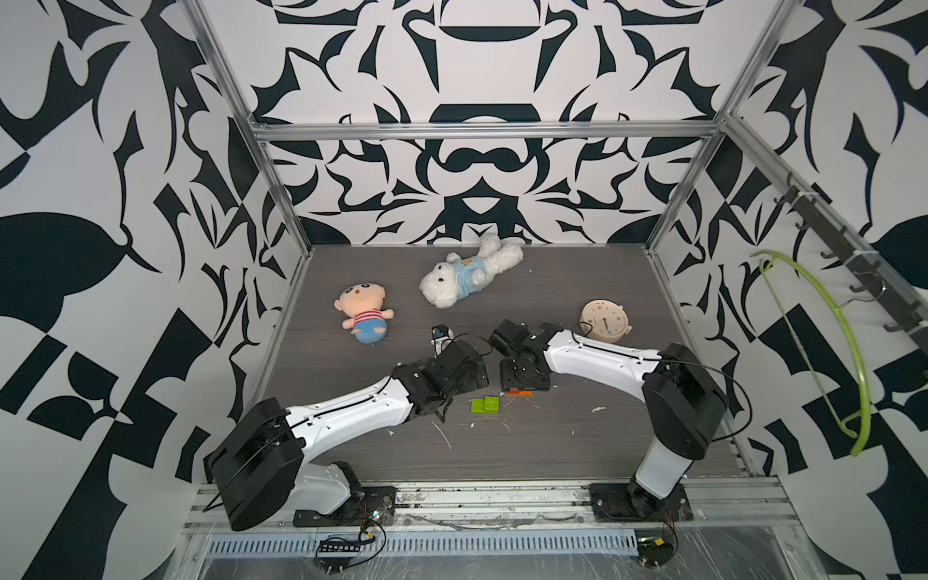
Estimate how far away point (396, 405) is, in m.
0.551
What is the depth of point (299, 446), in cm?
42.6
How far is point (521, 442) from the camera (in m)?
0.840
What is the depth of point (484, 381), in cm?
75.7
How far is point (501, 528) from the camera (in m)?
0.730
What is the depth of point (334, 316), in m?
1.001
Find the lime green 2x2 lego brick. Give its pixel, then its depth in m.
(490, 402), 0.868 m
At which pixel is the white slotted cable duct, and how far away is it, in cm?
(295, 544), 71.2 cm
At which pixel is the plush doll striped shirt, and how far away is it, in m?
(365, 301), 0.990 m
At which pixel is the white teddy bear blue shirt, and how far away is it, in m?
(449, 281), 1.024 m
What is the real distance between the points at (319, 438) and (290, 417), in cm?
4.4
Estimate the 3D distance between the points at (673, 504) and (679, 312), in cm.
57.3
